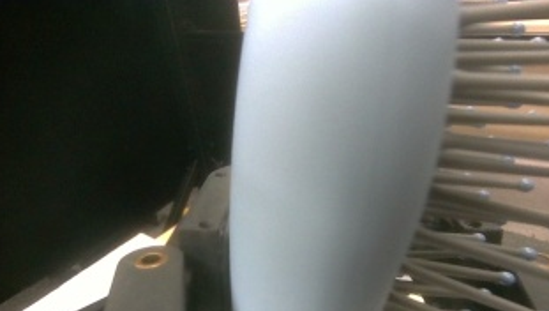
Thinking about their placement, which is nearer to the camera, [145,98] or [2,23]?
[2,23]

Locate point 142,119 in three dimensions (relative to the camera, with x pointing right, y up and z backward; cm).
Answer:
(-47.5, 13.0, -140.6)

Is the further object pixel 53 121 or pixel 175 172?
pixel 175 172

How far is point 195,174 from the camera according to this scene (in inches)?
63.36

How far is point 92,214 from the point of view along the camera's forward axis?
132.1 centimetres

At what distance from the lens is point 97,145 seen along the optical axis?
50.80 inches

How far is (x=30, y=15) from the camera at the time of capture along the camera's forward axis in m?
1.071

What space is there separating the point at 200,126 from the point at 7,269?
77.4cm

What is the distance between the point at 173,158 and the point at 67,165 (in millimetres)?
418

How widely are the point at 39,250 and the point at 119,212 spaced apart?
0.913 feet

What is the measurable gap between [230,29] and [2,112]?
710 mm

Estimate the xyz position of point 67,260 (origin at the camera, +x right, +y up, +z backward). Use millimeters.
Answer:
(-678, -347, -1274)

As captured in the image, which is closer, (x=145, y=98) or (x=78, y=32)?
(x=78, y=32)

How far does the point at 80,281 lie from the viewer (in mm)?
483

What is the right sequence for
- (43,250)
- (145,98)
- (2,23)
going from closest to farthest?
(2,23) < (43,250) < (145,98)

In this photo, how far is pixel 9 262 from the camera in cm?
112.6

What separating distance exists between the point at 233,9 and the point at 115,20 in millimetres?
381

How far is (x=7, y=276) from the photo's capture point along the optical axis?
44.45 inches

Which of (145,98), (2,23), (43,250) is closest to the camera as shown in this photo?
(2,23)

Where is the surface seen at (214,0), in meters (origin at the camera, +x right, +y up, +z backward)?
(-0.200, 0.520, -1.312)

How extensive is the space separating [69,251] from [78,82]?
55.1cm

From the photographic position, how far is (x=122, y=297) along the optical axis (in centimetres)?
6.6

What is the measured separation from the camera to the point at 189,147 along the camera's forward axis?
1.591m
